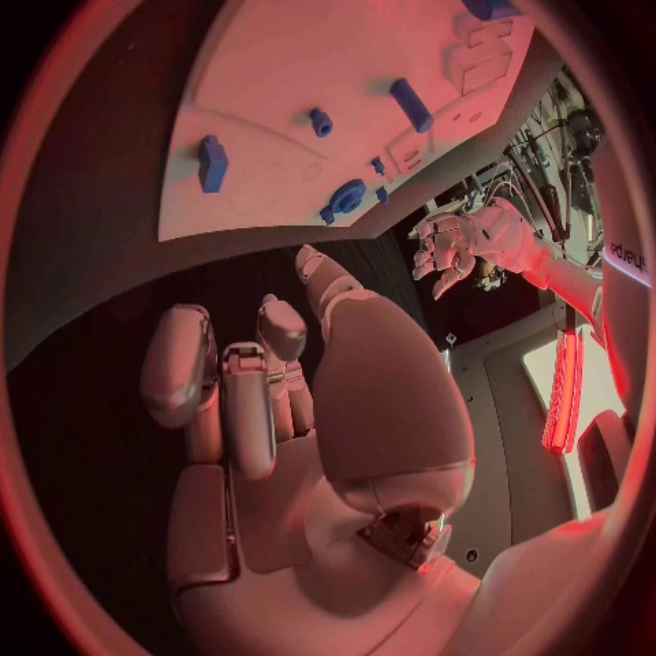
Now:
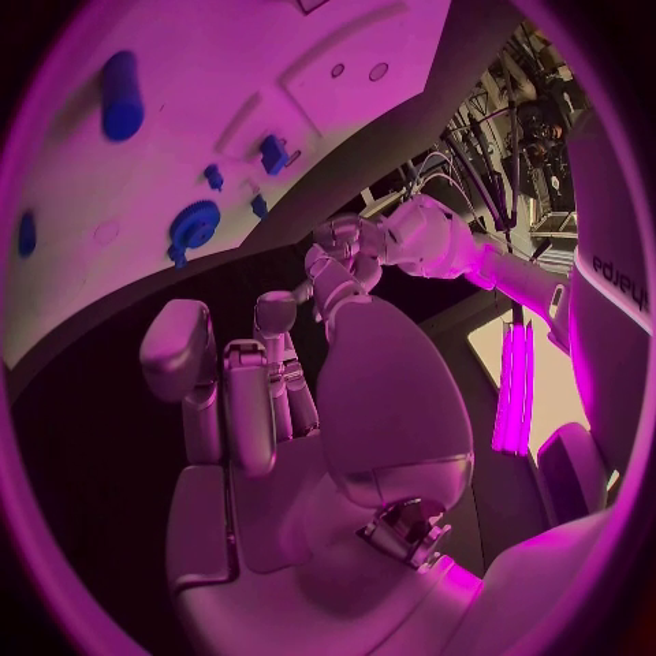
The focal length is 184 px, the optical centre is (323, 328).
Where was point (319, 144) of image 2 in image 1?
[428, 156]
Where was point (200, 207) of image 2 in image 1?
[359, 183]
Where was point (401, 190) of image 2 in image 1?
[463, 199]
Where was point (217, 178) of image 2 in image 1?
[381, 166]
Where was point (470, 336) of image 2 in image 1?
[525, 357]
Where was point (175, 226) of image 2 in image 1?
[340, 192]
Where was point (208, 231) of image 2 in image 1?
[356, 202]
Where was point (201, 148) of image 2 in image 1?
[380, 144]
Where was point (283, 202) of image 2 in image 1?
[389, 197]
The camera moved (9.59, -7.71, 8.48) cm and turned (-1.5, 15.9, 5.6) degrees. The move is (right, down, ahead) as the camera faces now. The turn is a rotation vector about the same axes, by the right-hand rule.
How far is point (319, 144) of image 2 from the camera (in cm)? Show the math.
Match in image 1: (428, 156)
Lens distortion: too large to triangulate
Depth by eye ≈ 18.8 cm
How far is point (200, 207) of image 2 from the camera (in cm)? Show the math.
Match in image 1: (359, 183)
Lens distortion: too large to triangulate
Depth by eye ≈ 14.9 cm
